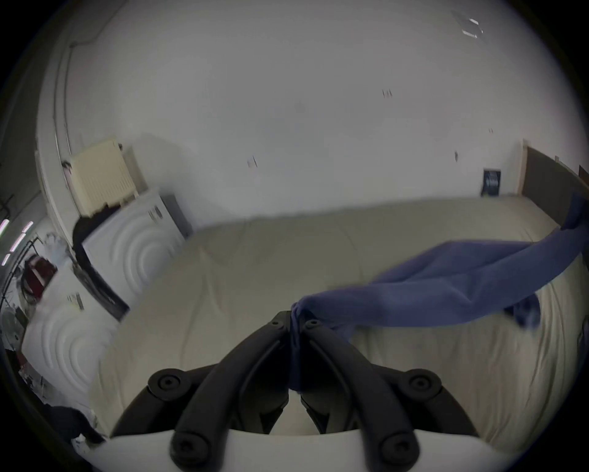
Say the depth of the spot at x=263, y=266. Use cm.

43.5

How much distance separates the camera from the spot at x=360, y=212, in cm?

52.4

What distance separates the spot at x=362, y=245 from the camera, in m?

0.407

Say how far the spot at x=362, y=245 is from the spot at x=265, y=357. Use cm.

38.7

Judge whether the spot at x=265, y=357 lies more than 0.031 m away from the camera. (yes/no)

yes

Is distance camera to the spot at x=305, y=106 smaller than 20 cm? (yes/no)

no

